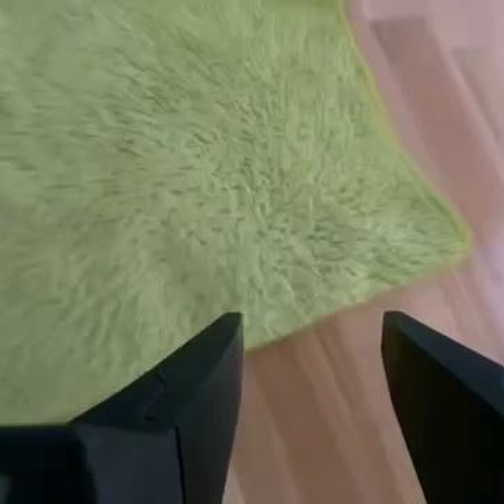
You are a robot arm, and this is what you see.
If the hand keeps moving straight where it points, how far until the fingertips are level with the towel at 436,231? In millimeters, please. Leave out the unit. 90
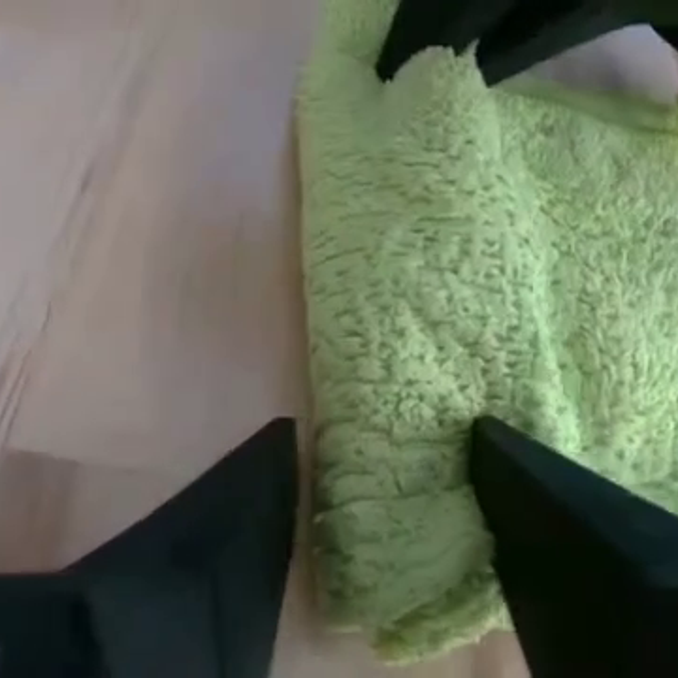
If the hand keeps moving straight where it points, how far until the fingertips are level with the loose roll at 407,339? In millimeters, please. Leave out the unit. 11
